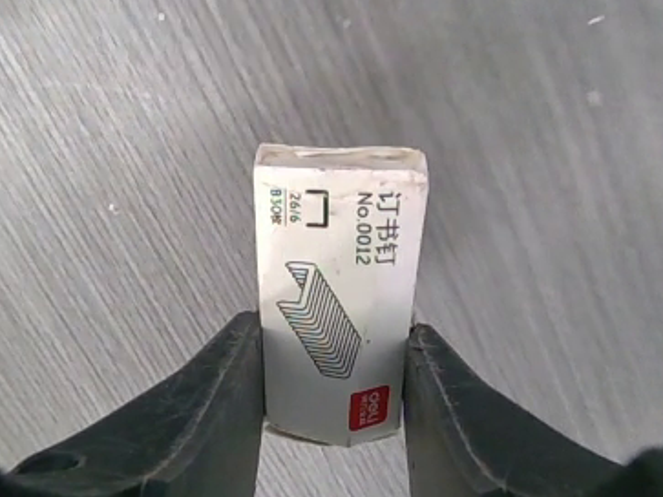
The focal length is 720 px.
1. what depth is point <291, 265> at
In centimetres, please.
approximately 13 centimetres
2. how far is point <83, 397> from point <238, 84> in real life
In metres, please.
approximately 0.10 metres
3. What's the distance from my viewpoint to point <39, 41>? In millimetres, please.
approximately 186 millimetres
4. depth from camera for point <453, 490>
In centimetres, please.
approximately 8 centimetres
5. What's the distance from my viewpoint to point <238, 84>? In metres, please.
approximately 0.19 metres
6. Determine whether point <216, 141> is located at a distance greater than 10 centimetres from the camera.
yes
